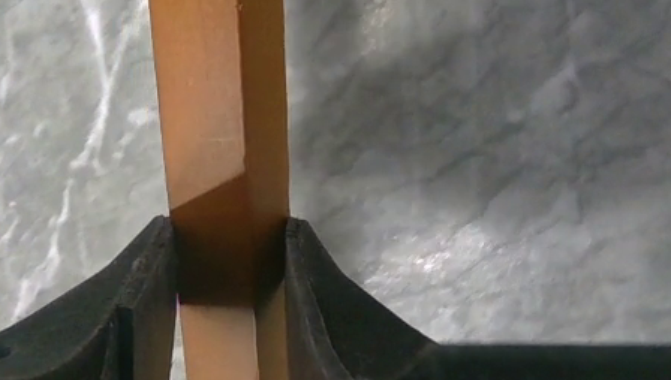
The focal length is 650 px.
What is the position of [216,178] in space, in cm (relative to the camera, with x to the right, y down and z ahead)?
(-2.3, -0.2, 12.4)

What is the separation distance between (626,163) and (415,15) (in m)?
0.06

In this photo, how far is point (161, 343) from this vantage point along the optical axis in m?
0.11

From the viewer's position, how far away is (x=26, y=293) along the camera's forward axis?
221 mm

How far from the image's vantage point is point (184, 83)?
11.8 centimetres

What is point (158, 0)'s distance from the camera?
11.4 cm

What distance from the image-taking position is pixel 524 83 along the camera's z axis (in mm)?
145

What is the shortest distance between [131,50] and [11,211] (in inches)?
3.15

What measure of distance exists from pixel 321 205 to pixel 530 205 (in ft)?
0.17

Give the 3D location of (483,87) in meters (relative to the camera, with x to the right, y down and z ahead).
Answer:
(0.032, -0.023, 0.148)

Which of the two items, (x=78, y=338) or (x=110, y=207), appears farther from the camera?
(x=110, y=207)

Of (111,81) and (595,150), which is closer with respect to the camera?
(595,150)

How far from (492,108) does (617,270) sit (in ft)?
0.15

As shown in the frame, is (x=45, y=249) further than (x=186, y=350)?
Yes

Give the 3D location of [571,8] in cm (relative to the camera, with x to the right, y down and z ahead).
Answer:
(4.7, -3.7, 13.6)

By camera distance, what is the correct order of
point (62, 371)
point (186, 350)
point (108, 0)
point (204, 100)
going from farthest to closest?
point (108, 0) > point (186, 350) > point (204, 100) > point (62, 371)

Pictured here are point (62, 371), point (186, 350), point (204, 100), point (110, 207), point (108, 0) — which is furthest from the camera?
point (110, 207)

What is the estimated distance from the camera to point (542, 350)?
0.119 feet

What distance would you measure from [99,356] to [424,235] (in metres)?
0.11

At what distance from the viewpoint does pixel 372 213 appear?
0.17 metres

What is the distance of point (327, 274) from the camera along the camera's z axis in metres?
0.11

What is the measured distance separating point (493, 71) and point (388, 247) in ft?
0.17

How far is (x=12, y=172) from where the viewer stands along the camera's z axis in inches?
7.91
